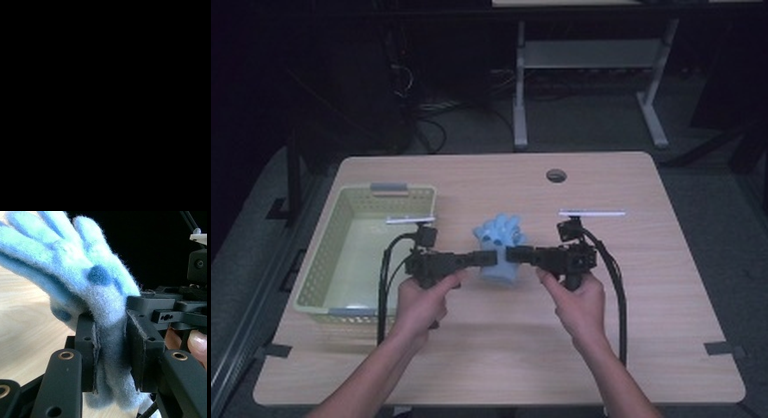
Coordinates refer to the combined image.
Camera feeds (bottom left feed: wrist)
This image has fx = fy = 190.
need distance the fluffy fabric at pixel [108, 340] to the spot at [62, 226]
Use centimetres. 6.6
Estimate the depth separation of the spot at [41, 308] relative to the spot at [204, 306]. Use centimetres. 12.2
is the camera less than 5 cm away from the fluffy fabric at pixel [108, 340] no
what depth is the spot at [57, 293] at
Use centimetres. 9.4
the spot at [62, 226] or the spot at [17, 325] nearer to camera spot at [62, 226]
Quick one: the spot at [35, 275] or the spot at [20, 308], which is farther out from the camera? spot at [20, 308]
